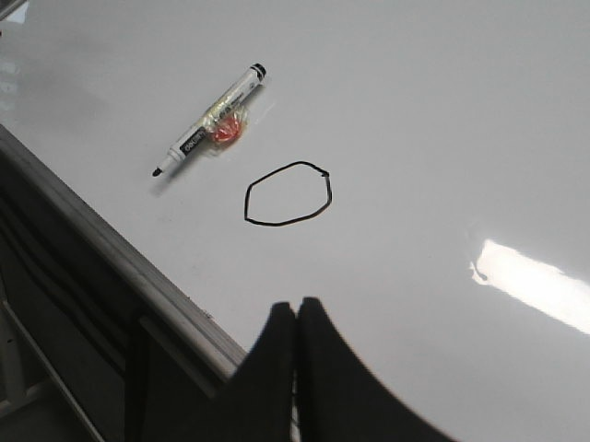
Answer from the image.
**Question:** How far into the scene is the surface at (424, 396), counting from the camera?
**Answer:** 0.270 meters.

**Question:** How far into the scene is the surface at (523, 195), counting from the camera?
**Answer:** 0.311 meters.

**Question:** How far into the scene is the surface at (379, 230), counting from the camera?
**Answer:** 0.329 meters.

